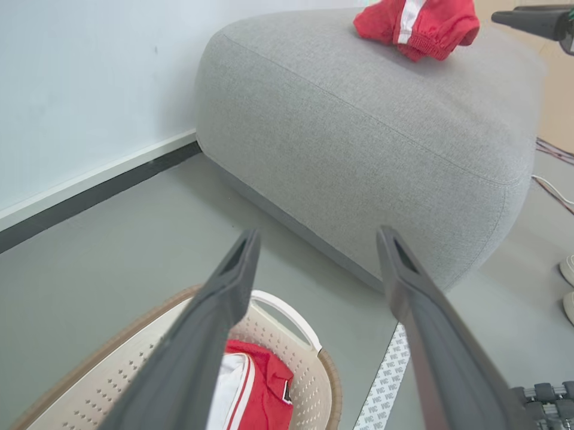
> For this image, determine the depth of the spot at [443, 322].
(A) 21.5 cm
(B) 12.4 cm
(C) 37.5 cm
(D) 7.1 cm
D
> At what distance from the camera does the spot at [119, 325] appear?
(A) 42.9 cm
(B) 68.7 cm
A
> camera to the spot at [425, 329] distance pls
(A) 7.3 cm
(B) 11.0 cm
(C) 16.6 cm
A
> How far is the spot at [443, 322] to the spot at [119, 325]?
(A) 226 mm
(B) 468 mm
B
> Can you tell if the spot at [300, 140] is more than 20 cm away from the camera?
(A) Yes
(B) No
A
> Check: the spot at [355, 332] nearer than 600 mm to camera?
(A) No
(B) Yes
B
